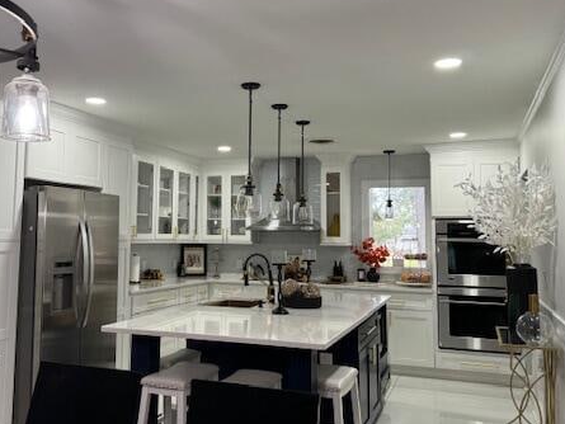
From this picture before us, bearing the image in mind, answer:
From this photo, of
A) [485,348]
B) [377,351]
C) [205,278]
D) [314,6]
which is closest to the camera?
[314,6]

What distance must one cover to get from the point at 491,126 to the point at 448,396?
8.20ft

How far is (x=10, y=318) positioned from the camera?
366 cm

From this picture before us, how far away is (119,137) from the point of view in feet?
16.3

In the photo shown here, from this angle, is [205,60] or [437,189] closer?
[205,60]

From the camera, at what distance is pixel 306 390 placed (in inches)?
113

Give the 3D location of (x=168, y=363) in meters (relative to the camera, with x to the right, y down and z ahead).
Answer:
(-0.70, 0.92, 3.33)

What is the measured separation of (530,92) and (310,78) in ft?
5.18

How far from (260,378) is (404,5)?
199 centimetres

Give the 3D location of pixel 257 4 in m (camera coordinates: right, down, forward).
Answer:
(-0.11, -0.91, 2.35)

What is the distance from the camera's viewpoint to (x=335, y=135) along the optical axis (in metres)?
5.35

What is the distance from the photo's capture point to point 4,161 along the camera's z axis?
3644 mm

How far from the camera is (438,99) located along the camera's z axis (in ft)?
13.2

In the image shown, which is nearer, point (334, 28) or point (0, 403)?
point (334, 28)

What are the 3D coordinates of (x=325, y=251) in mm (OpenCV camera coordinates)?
(530, 495, 6922)

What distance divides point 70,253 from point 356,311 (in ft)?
6.92

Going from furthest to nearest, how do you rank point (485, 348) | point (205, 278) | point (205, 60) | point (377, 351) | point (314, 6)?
point (205, 278), point (485, 348), point (377, 351), point (205, 60), point (314, 6)

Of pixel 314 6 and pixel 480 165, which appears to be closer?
pixel 314 6

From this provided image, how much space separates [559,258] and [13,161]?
140 inches

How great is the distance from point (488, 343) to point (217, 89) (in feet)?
12.6

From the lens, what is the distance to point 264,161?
279 inches

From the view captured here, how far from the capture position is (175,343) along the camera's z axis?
18.9 feet

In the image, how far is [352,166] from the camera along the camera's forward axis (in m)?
6.84
